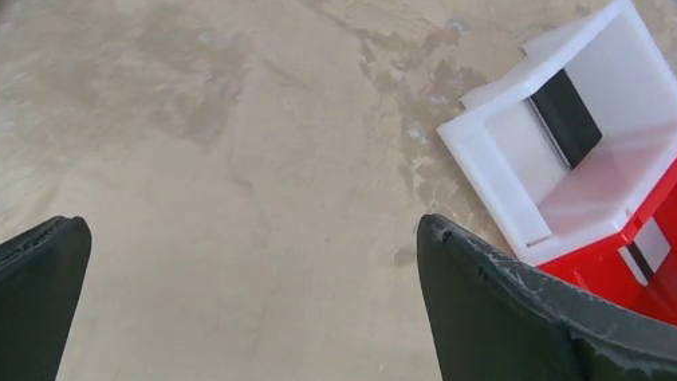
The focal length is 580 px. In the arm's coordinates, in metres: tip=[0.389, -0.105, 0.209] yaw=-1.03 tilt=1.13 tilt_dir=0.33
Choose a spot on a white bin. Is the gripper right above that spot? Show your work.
White bin: at (557, 205)
Where the gripper would land: (122, 257)
Offset right in the image: about 0.318 m
Offset up in the image: about 0.042 m
Image right, in the arm's axes = (cos(yaw), sin(yaw)) = (cos(-1.03), sin(-1.03)) = (0.515, -0.857)
Image up, in the arm's axes = (-sin(yaw), cos(yaw)) = (0.857, 0.515)
Move = offset right * image right + offset up * image up = 0.318 * (0.515, -0.857) + 0.042 * (0.857, 0.515) = (0.200, -0.251) m
New position = tip + move = (0.389, -0.105) + (0.200, -0.251) = (0.589, -0.356) m
Distance to move = sqrt(0.200^2 + (-0.251)^2) = 0.321 m
Lined up (within 0.02 m)? 0.321 >= 0.02, so no
